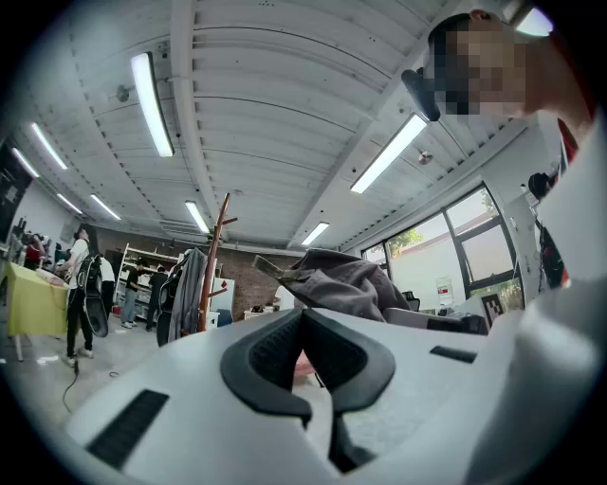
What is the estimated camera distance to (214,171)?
1.946 m

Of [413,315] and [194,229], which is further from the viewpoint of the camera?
[194,229]

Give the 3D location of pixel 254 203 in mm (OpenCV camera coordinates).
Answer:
(-989, -762, 2752)

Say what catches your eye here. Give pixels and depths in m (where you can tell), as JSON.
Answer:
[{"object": "cap", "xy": [343, 279]}, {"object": "wooden coat rack", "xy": [209, 268], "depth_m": 0.625}]

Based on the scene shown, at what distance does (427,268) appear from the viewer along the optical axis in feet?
7.965

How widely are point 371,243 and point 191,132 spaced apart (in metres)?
4.548

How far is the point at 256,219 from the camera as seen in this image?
3.346 m

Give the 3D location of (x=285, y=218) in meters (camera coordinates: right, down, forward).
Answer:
(-0.440, -0.530, 3.313)

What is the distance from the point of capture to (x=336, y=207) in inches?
116.38

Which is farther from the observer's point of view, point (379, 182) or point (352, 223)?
point (352, 223)

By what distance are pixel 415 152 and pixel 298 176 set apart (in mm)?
1809

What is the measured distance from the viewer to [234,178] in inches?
83.37

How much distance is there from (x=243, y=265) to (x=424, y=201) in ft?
15.916

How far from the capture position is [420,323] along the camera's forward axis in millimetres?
128

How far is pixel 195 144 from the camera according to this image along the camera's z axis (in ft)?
4.474

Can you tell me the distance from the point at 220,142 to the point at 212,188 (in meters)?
1.023

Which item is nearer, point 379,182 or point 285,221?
point 379,182

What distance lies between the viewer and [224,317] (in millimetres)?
2477
